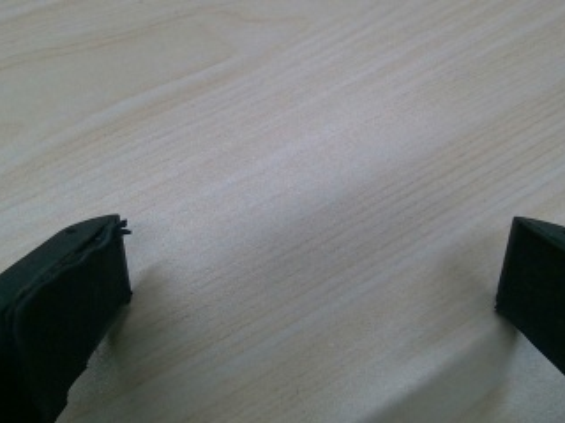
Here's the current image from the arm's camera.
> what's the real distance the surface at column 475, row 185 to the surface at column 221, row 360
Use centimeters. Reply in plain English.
Roughly 8.7 cm in a straight line.
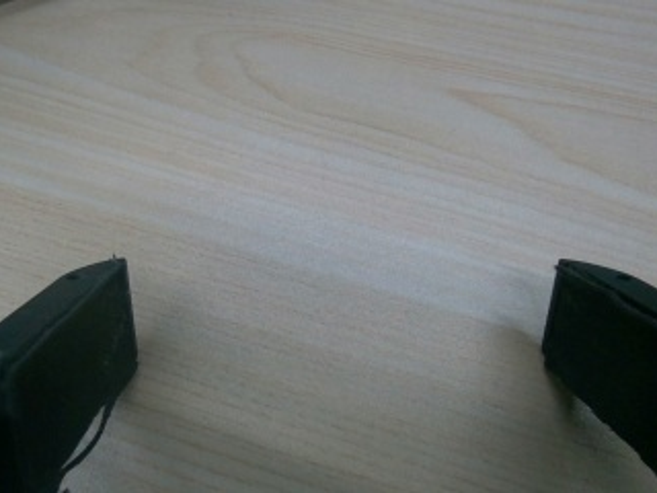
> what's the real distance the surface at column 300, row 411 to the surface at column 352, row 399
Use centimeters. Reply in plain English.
Roughly 1.1 cm in a straight line.
